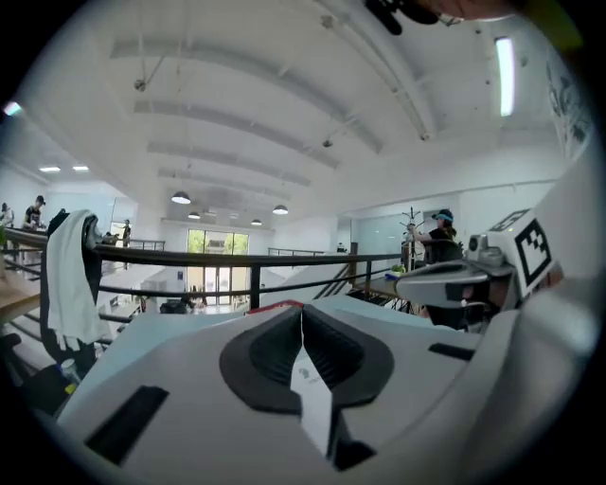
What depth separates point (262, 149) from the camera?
3522 millimetres

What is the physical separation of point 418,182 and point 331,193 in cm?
271.5

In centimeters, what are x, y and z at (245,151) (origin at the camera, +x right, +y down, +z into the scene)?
(-159.9, -249.7, 352.9)

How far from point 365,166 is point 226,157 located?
13.532ft

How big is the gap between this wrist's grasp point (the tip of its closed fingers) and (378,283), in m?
1.532

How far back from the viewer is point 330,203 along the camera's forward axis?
4.707m

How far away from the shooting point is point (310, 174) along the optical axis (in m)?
4.924

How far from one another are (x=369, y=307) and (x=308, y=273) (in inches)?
90.52

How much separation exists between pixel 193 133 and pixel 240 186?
263.1cm

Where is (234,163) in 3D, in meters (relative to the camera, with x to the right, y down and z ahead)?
(-2.066, -2.305, 3.824)

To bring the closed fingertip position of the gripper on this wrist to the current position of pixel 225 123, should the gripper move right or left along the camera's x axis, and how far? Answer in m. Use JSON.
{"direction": "left", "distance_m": 1.641}

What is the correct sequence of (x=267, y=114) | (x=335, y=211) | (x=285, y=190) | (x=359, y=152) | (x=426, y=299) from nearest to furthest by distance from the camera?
1. (x=426, y=299)
2. (x=267, y=114)
3. (x=359, y=152)
4. (x=335, y=211)
5. (x=285, y=190)

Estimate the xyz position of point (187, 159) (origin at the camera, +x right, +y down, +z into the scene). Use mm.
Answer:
(-3418, -2355, 3223)

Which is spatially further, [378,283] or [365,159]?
[365,159]

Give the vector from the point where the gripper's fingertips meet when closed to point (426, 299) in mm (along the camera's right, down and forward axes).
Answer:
(119, 9, 0)

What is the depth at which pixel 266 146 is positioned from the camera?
11.190 feet

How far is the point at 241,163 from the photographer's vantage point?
395.2 centimetres

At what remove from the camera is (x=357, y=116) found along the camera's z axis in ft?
7.373

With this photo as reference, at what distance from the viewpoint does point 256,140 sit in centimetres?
315.4

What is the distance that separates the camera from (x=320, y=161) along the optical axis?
3.942 metres

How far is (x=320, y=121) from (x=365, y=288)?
3325 millimetres

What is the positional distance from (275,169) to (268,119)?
2.030 meters

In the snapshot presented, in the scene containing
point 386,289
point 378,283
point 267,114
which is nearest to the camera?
point 386,289

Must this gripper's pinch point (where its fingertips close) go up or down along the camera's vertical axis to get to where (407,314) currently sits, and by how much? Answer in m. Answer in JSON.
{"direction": "down", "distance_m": 0.335}

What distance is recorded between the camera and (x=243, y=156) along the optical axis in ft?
12.435

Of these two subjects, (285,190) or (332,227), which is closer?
(332,227)

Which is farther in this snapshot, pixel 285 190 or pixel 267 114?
pixel 285 190
